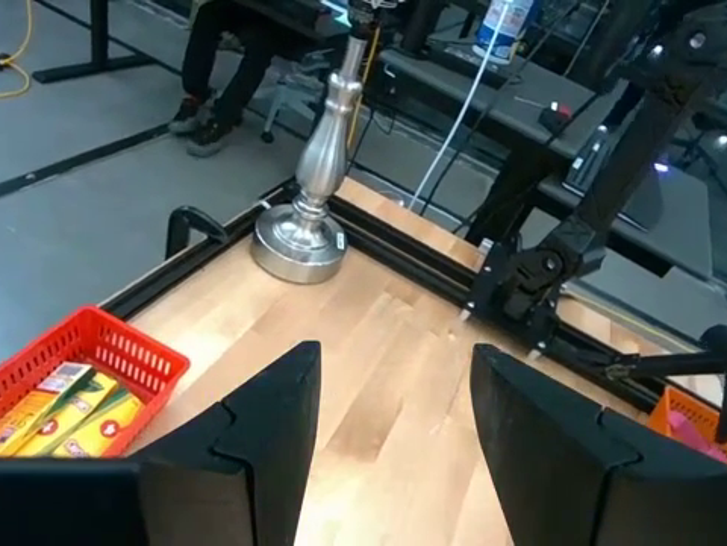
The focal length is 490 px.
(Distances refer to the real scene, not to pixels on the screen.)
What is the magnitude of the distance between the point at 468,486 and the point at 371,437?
10.8 centimetres

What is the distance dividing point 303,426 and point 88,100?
2997 mm

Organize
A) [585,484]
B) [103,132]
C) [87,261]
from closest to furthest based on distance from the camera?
[585,484]
[87,261]
[103,132]

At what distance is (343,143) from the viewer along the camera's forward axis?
1.872 feet

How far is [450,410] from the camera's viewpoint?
1.844 ft

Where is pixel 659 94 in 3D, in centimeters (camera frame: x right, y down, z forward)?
(30.0, -18.0, 50.4)

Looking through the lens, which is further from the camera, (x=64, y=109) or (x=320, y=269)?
(x=64, y=109)

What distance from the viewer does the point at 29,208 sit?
71.39 inches

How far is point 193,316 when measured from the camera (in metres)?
0.539

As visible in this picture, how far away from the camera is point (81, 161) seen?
2.128m

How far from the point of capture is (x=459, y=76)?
111.2cm

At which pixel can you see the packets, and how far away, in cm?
(71, 419), 39.0 cm

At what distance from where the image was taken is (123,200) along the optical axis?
2029mm

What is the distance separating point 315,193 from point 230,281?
151mm

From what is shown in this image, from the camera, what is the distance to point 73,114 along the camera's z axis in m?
2.390

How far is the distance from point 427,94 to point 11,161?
6.033 feet

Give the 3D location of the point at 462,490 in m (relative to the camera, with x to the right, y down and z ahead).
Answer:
(0.098, 0.217, 0.487)

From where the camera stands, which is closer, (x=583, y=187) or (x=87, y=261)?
(x=583, y=187)
